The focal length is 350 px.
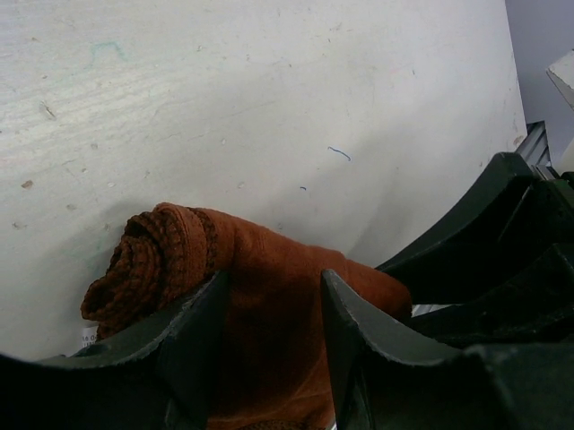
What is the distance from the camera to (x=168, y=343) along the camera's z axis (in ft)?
0.25

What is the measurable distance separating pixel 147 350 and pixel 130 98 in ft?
0.40

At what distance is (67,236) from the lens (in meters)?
0.14

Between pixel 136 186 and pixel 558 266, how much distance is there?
0.557 feet

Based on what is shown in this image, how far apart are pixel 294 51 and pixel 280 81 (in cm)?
2.5

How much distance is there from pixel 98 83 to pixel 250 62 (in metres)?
0.08

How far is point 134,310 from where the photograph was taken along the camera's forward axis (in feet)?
0.42

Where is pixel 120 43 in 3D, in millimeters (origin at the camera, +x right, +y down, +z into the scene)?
(-75, -76, 151)

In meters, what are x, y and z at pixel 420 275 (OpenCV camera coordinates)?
(0.072, 0.033, 0.198)

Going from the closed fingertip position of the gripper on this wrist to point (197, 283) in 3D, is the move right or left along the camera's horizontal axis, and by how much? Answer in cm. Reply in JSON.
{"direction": "left", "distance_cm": 2.6}

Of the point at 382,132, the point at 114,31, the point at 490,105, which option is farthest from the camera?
the point at 490,105

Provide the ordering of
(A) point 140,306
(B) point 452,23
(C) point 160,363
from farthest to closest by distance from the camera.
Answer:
(B) point 452,23 > (A) point 140,306 > (C) point 160,363

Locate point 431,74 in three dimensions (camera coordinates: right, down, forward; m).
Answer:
(0.136, -0.140, 0.340)

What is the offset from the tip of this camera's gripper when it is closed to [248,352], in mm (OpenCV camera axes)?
(-11, 33, 1)

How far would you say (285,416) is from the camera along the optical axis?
17.6 centimetres

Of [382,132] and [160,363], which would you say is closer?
[160,363]

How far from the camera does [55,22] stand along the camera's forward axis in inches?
5.33

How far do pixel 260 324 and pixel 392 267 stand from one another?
8.4 centimetres

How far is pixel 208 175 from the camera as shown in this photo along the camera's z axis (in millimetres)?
178

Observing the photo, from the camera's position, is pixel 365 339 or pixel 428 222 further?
pixel 428 222

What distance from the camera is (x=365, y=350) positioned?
0.227 ft

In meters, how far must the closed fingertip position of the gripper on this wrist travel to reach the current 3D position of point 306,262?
0.02

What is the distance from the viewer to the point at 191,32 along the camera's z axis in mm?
174

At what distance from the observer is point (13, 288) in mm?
125

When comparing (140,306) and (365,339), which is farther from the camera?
(140,306)

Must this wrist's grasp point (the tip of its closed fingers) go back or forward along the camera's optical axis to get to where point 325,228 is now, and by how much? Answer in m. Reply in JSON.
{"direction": "forward", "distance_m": 0.086}

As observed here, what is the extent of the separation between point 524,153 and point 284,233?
482 millimetres
